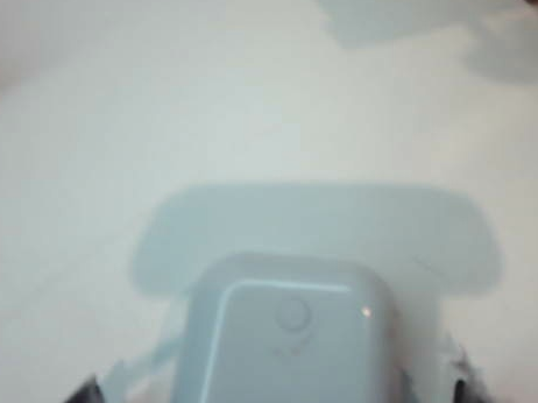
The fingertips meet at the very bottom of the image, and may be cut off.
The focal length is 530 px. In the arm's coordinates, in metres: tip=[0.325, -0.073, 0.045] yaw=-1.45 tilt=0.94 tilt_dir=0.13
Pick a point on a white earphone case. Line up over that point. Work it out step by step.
White earphone case: at (283, 376)
Where the gripper would land: (277, 402)
Gap right in the image ≈ 0.001 m
Gap up in the image ≈ 0.004 m
Image right, in the arm's axes = (cos(yaw), sin(yaw)) = (cos(-1.45), sin(-1.45)) = (0.121, -0.993)
Image up, in the arm's axes = (-sin(yaw), cos(yaw)) = (0.993, 0.121)
Move = gap right × image right + gap up × image up = 0.001 × (0.121, -0.993) + 0.004 × (0.993, 0.121) = (0.004, -0.001) m
New position = tip + move = (0.325, -0.073) + (0.004, -0.001) = (0.329, -0.074) m
Length of the move = √(0.004² + (-0.001)²) = 0.004 m
Already lined up (within 0.02 m)? 0.004 < 0.02, so yes
